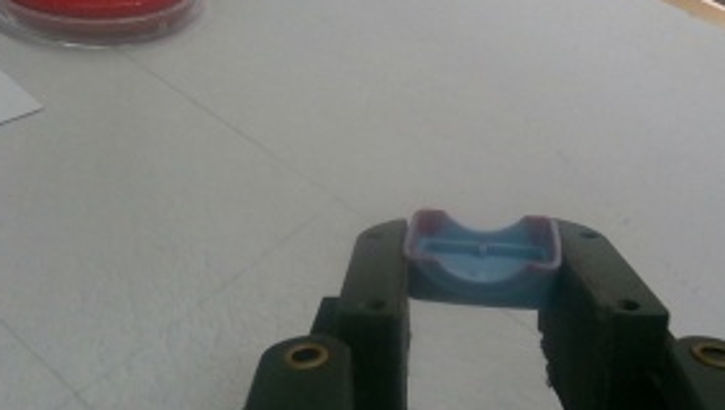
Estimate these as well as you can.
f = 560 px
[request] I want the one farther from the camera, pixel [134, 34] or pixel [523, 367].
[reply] pixel [134, 34]
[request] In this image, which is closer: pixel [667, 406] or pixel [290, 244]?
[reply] pixel [667, 406]
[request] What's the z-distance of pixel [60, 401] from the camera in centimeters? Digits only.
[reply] 13.4
